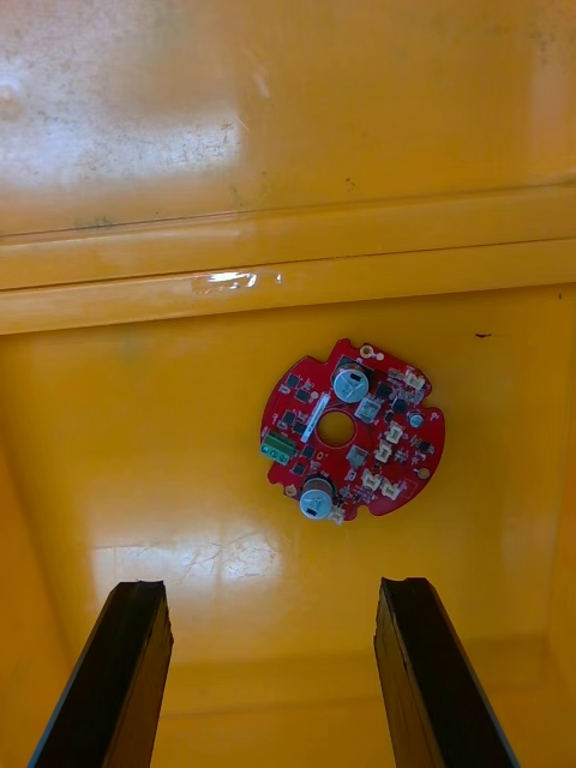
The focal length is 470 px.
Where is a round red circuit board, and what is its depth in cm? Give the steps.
Location: (393, 447)
Endpoints: (292, 497), (413, 367)
Apparent size = √((413 − 292)² + (497 − 367)²) = 178 px
Real size ≈ 9.3 cm
Distance = focal length × real size ÷ apparent size = 470 × 9.3 ÷ 178 = 24.6 cm
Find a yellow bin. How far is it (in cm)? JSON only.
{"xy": [267, 204], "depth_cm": 21.6}
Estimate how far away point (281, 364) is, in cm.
23.8
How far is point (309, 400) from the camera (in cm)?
23.8
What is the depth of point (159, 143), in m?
0.209
